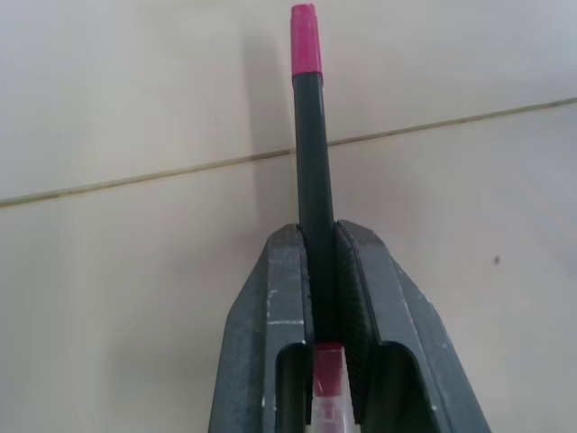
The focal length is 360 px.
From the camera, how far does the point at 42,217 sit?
0.114 m

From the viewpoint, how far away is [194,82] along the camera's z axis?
0.141m

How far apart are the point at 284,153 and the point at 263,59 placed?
0.158ft

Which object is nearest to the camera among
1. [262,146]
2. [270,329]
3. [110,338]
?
[270,329]

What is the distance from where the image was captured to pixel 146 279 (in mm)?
105

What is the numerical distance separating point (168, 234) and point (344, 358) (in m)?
0.066

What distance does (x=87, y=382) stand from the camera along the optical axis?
9.0 centimetres

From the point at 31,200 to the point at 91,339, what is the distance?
5.5cm

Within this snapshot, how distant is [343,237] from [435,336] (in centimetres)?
3.0

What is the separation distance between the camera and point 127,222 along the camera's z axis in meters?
0.114

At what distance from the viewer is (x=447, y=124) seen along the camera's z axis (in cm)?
13.8

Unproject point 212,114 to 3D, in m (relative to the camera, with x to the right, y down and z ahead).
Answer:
(-0.029, -0.039, 0.134)

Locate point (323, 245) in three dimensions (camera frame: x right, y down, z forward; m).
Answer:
(0.009, 0.007, 0.087)

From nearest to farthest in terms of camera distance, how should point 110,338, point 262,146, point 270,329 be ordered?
point 270,329 → point 110,338 → point 262,146

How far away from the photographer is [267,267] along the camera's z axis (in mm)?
71

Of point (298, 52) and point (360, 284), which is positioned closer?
point (360, 284)

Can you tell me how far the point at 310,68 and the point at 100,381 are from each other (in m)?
0.108

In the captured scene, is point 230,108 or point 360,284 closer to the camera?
point 360,284

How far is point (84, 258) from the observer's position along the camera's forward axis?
0.354 ft

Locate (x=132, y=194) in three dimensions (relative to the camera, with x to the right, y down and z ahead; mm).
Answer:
(-52, -8, 119)

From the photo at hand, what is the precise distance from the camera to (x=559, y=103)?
14.7 cm

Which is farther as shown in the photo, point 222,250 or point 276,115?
point 276,115

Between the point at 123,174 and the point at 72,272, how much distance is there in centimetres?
3.6
